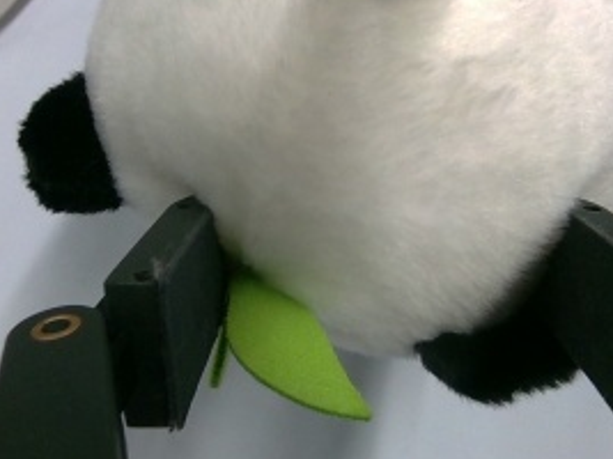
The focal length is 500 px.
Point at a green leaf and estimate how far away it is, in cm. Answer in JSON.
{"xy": [295, 352], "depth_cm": 8.0}
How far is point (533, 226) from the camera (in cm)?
8.0
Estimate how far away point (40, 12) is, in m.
0.245
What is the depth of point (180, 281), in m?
0.074
